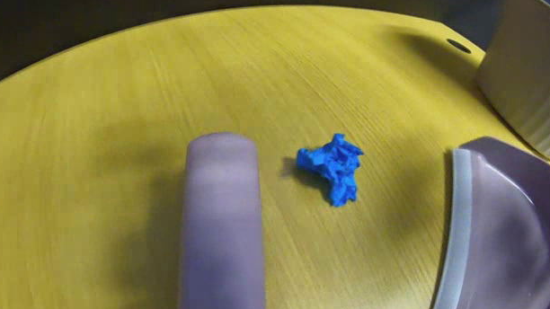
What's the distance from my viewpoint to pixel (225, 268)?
It's roughly 10.1 centimeters from the lens.
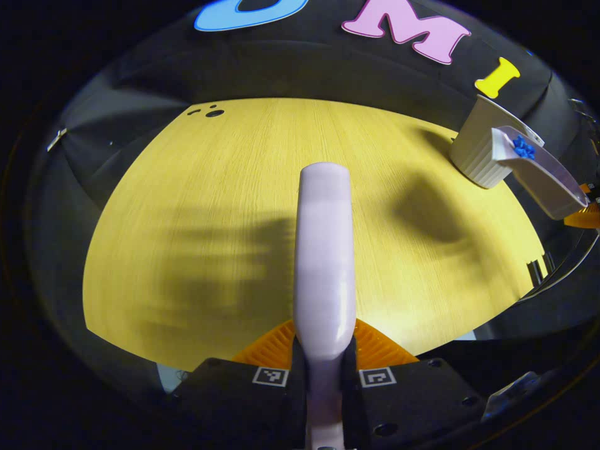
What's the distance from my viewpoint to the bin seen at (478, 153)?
It's roughly 27.6 centimeters from the lens.
